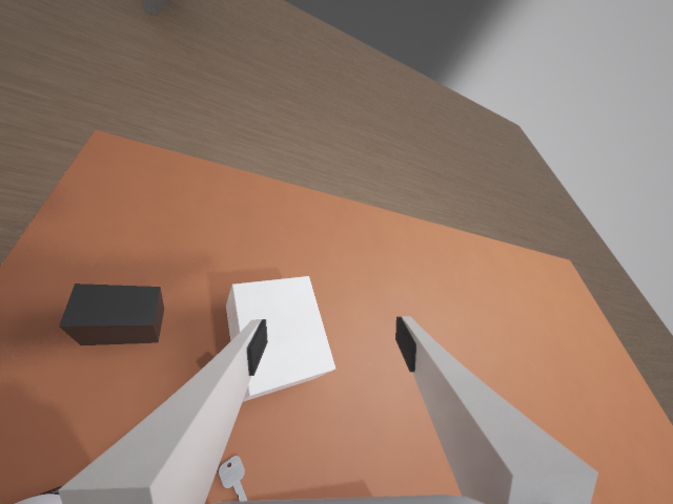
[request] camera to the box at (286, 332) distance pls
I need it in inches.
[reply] 11.5 in
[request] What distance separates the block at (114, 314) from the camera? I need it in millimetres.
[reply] 242 mm
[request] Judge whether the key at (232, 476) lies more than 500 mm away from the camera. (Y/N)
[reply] N
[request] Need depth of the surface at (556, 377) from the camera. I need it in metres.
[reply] 0.536 m
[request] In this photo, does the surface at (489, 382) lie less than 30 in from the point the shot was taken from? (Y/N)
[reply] Y
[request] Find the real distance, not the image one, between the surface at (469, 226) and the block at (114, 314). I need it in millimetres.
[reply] 2498 mm
